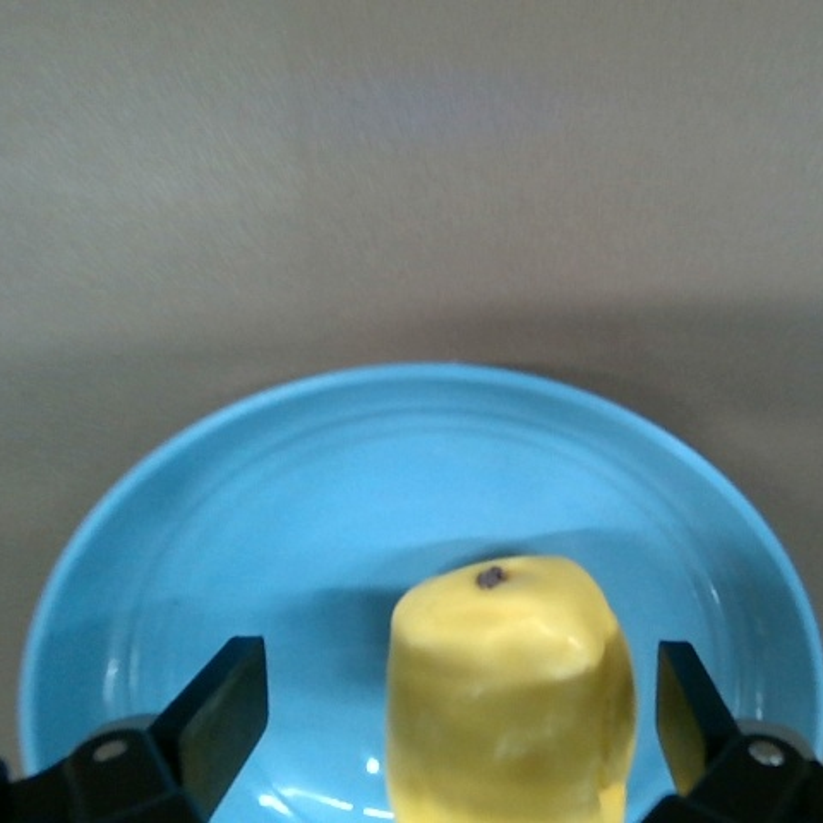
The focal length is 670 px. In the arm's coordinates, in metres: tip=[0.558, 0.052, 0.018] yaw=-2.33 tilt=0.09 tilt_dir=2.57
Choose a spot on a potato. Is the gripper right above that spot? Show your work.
Potato: pixel (511, 686)
Where the gripper would land: (468, 655)
Error right in the picture ≈ 0.010 m
Error up in the picture ≈ 0.005 m (as if seen from straight overhead; perspective puts the point's pixel below the landing spot)
Picture right, in the arm's axes = (cos(yaw), sin(yaw)) = (cos(-2.33), sin(-2.33)) = (-0.688, -0.725)
Picture up, in the arm's axes = (-sin(yaw), cos(yaw)) = (0.725, -0.688)
Move = error right · picture right + error up · picture up = 0.010 · (-0.688, -0.725) + 0.005 · (0.725, -0.688) = (-0.003, -0.011) m
Goal = tip + move = (0.558, 0.052) + (-0.003, -0.011) = (0.555, 0.041) m
Length of the move = √((-0.003)² + (-0.011)²) = 0.011 m
Lined up (within 0.02 m)? 0.011 < 0.02, so yes
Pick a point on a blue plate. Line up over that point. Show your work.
Blue plate: pixel (216, 515)
Where the gripper would land: (468, 655)
Error right in the picture ≈ -0.065 m
Error up in the picture ≈ 0.032 m
Picture right, in the arm's axes = (cos(yaw), sin(yaw)) = (cos(-2.33), sin(-2.33)) = (-0.688, -0.725)
Picture up, in the arm's axes = (-sin(yaw), cos(yaw)) = (0.725, -0.688)
Move = error right · picture right + error up · picture up = -0.065 · (-0.688, -0.725) + 0.032 · (0.725, -0.688) = (0.068, 0.025) m
Goal = tip + move = (0.558, 0.052) + (0.068, 0.025) = (0.626, 0.077) m
Length of the move = √(0.068² + 0.025²) = 0.072 m
Already lined up (within 0.02 m)? 0.072 ≥ 0.02, so no
